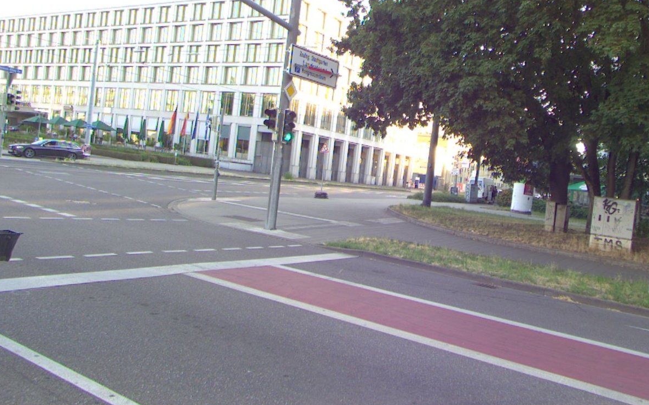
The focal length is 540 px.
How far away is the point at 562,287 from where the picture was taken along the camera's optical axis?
9.91 meters

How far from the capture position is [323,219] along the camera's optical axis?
18.3 metres

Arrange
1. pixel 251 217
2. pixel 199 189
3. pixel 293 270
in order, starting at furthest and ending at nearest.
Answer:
1. pixel 199 189
2. pixel 251 217
3. pixel 293 270

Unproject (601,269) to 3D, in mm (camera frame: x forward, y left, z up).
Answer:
(13057, -6935, -1621)

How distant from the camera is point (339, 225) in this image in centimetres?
1725

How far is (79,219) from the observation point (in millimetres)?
12598

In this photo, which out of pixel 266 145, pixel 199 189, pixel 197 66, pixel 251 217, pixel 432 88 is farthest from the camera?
pixel 197 66

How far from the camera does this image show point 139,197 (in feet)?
64.3

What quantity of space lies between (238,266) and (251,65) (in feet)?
217

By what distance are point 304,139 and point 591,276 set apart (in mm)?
65823

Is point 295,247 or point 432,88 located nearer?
point 295,247

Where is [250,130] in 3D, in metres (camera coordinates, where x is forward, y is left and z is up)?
(71.73, 9.62, 9.11)

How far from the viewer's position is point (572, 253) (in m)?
14.8

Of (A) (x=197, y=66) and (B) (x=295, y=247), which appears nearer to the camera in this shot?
(B) (x=295, y=247)

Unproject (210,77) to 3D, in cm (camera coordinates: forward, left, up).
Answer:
(7656, 1573, 1685)

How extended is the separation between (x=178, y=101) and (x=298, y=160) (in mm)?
21147

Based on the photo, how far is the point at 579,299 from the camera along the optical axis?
935cm

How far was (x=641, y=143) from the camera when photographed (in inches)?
467

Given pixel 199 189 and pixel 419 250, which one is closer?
pixel 419 250

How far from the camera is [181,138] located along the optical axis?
80182 millimetres

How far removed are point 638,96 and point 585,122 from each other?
362 centimetres

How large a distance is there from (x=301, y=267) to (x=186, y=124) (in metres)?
63.8

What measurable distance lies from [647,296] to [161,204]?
47.8 feet
